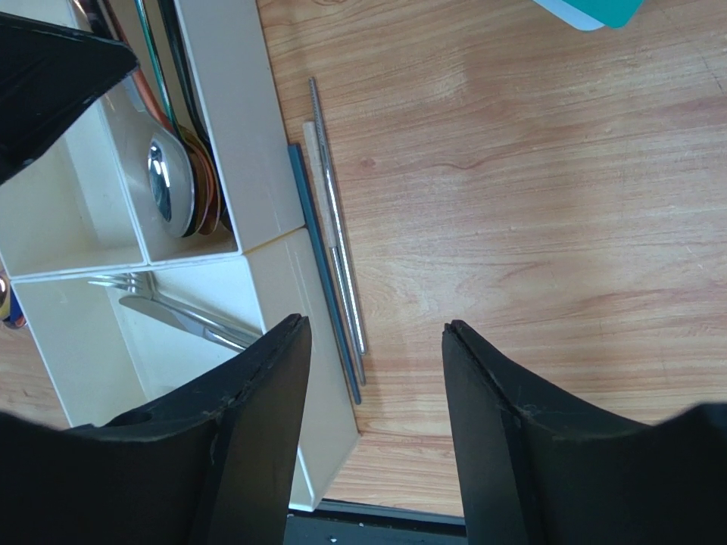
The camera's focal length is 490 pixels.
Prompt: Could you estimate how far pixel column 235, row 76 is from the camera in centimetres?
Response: 27.3

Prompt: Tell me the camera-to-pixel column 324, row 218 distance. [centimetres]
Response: 31.9

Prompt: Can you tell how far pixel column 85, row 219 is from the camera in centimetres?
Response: 41.5

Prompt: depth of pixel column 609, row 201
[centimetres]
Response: 25.0

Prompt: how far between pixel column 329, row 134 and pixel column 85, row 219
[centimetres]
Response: 24.4

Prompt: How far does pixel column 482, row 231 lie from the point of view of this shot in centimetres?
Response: 28.3

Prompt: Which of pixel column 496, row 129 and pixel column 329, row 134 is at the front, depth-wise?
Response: pixel column 496, row 129

